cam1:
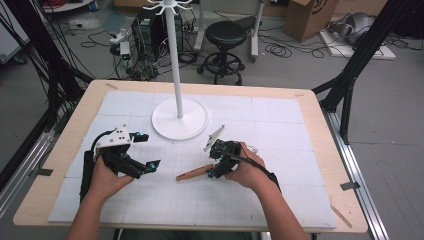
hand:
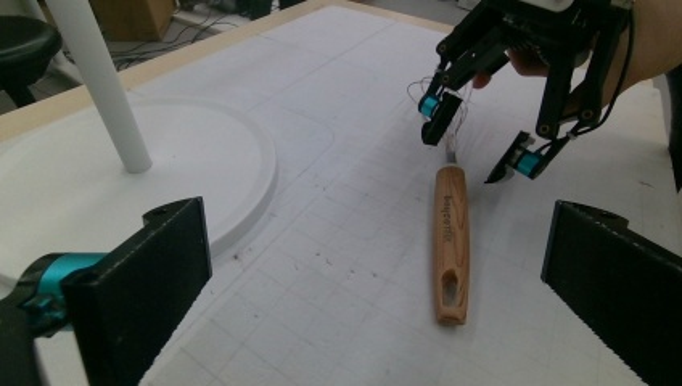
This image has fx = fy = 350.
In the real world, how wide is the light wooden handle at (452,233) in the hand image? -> ~0.023 meters.
